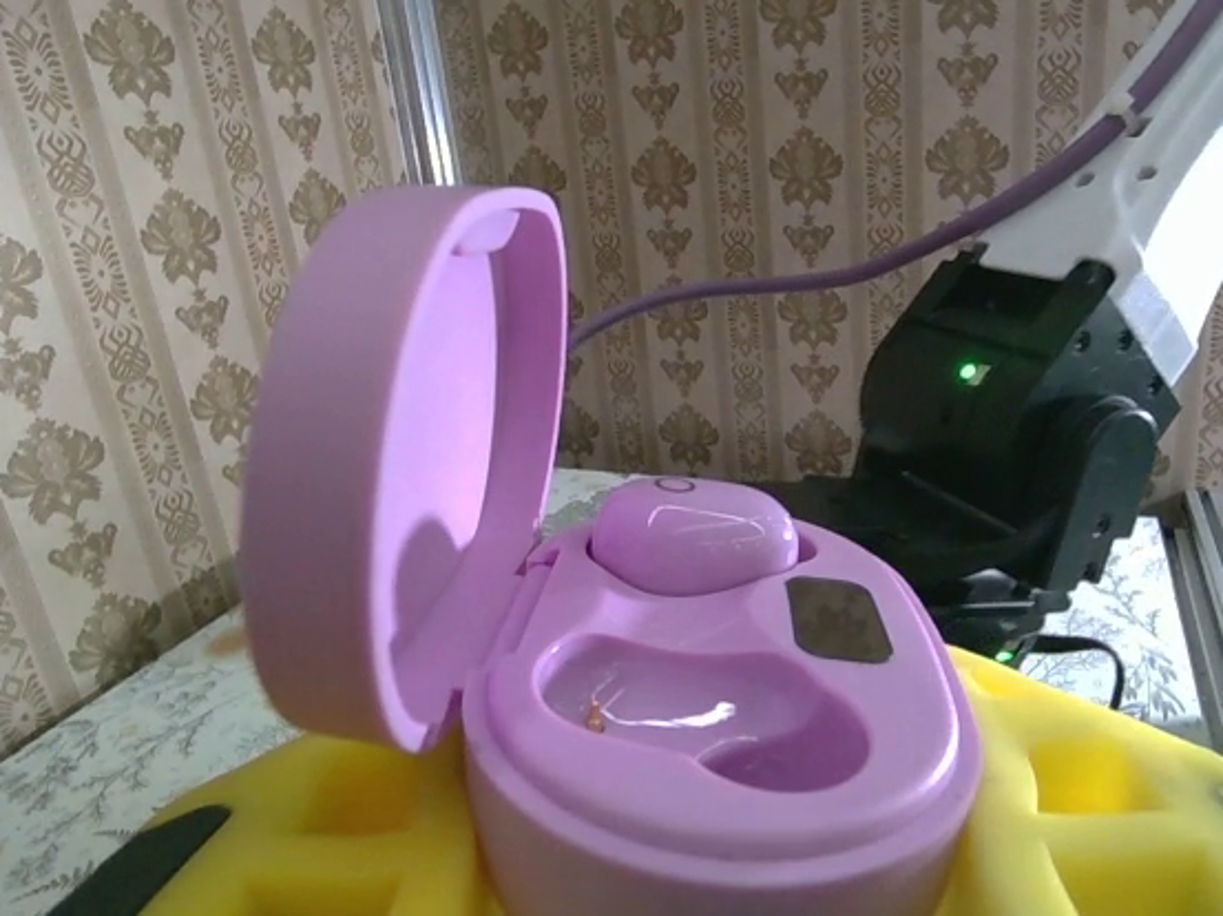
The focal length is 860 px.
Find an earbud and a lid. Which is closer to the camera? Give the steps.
Earbud: at (669, 534), depth ≈ 8.4 cm
Lid: at (363, 629), depth ≈ 5.2 cm
Depths: 5.2 < 8.4
Closer to the camera: lid
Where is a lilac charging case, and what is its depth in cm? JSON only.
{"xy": [717, 722], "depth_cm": 6.7}
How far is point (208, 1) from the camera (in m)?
0.679
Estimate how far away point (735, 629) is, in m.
0.074
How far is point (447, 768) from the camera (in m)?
0.065
